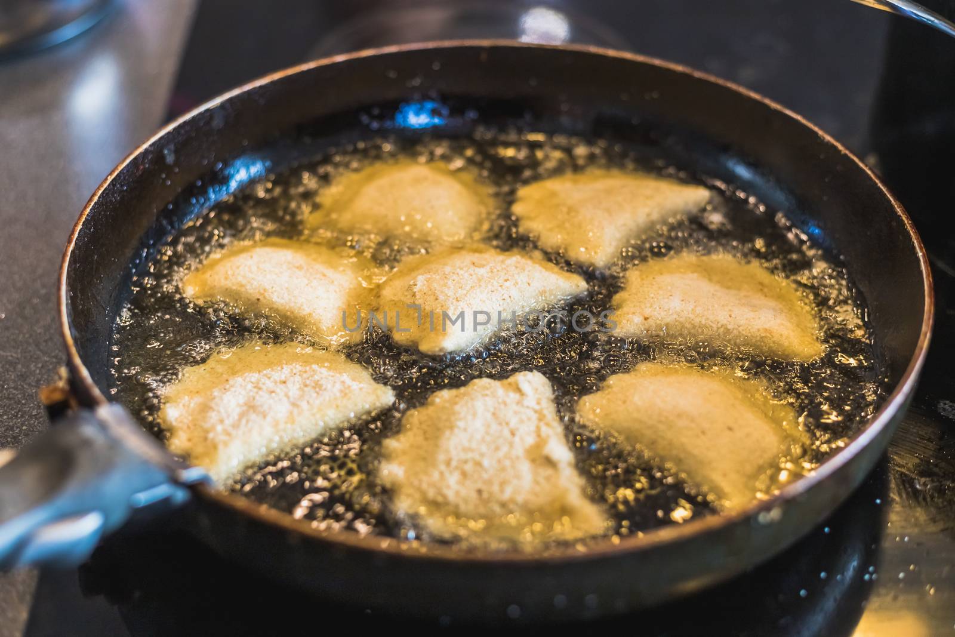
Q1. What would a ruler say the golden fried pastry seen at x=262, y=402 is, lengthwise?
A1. about 7.8 cm

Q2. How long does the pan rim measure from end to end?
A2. about 24.8 cm

